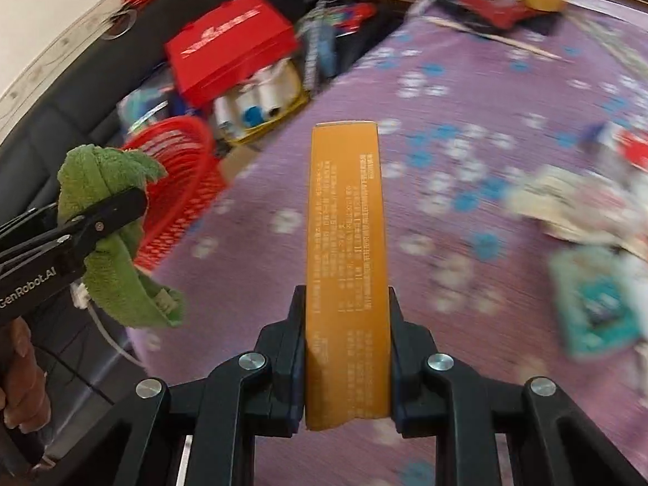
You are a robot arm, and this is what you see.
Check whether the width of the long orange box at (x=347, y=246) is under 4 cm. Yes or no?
Yes.
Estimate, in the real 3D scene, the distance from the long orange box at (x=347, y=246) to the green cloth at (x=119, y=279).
Estimated: 14.2 cm.
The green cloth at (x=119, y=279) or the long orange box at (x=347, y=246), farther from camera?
The green cloth is further away.
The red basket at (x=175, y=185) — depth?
It's 43.9 cm away.
